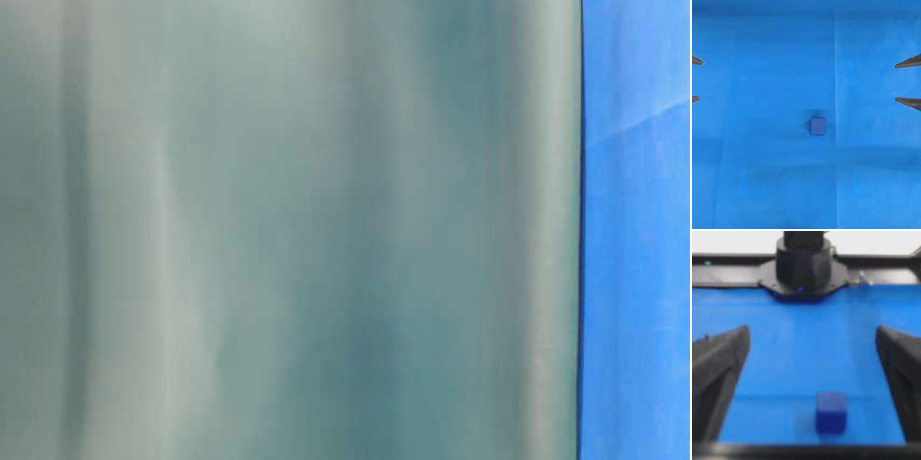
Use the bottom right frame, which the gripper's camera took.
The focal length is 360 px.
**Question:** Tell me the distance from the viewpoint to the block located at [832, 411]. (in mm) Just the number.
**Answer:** 457

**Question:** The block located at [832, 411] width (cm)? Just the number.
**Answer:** 3.8

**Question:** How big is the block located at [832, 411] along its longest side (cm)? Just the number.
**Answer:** 5.4

